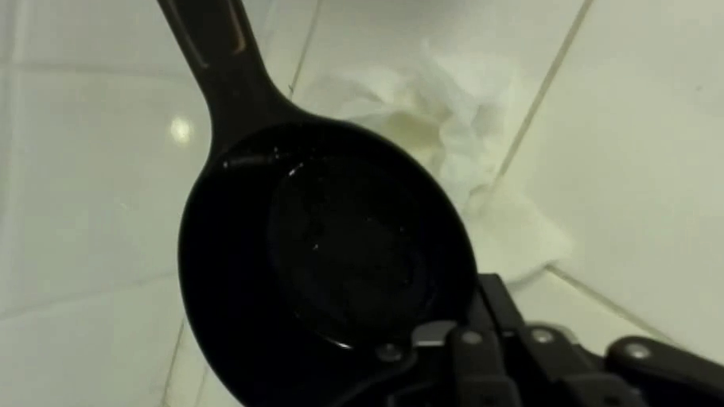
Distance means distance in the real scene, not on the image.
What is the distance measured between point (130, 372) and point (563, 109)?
26.8cm

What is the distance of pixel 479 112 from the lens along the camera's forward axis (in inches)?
8.50

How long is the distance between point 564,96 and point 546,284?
69mm

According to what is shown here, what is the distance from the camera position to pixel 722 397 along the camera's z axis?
0.334 ft

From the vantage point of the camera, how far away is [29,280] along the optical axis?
0.249 metres

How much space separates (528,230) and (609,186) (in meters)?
0.032

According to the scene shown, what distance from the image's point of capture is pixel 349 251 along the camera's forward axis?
19.0 cm

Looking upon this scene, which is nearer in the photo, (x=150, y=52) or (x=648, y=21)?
(x=648, y=21)

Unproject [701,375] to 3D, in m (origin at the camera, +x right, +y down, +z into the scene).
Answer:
(0.064, 0.033, 0.108)

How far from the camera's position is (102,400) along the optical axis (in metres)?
0.321

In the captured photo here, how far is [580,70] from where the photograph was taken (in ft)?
0.668

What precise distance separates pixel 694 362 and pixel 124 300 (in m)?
0.263

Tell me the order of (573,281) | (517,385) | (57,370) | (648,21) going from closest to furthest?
1. (517,385)
2. (648,21)
3. (573,281)
4. (57,370)

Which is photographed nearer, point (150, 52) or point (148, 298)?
point (150, 52)

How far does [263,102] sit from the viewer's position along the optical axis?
0.162m

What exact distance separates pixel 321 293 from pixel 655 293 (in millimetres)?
114

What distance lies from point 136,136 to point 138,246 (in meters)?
0.060

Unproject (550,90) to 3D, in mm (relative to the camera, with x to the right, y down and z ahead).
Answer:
(67, -40, 210)

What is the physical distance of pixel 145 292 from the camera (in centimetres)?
30.4

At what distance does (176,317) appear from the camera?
0.333 m

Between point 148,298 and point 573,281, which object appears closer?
point 573,281

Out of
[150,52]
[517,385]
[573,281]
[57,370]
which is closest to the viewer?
[517,385]

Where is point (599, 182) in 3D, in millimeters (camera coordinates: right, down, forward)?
(83, -7, 203)
